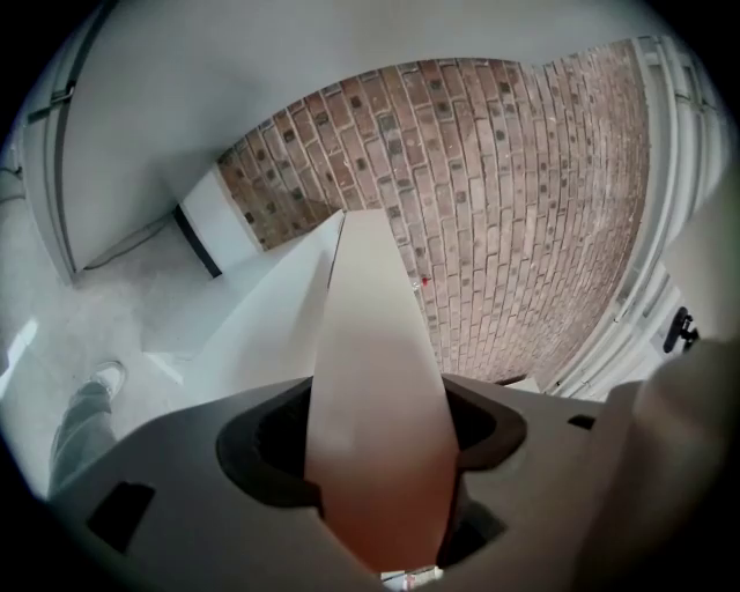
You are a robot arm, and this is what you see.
Could you estimate how far the spot at (360, 382) is from the camera (millimeters)?
Depth: 98 mm.
In this picture, how far from the camera is the board at (371, 382) (millimeters)?
About 97 mm.
If I drew a straight line from the board at (371, 382) to the spot at (359, 209), how long would it be (millimeters)?
Somewhere around 577 mm.
Let me know whether the spot at (359, 209) is farther from the camera than 830 mm.
no
How much farther into the scene does the spot at (401, 177) lie than the spot at (309, 302) (millimeters)?
The gap is 216 mm.
Report the depth value at the spot at (317, 288). Report lengths in millimeters.
309 mm.
What is the depth value of the spot at (474, 259) (millimeters)?
Close to 650 mm.
